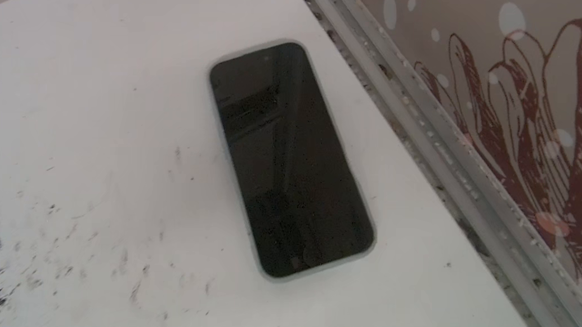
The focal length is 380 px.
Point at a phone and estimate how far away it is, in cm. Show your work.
Location: (310, 222)
Endpoints: (254, 51), (322, 264)
Span in the image = sqrt((322 - 254)**2 + (264 - 51)**2) = 224 px
Physical span ~ 14.5 cm
Depth = focal length * physical span / span in the image = 380 * 14.5 / 224 = 24.6 cm
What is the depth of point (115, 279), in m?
0.234
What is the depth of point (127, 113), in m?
0.271
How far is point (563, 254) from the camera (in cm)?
25.3
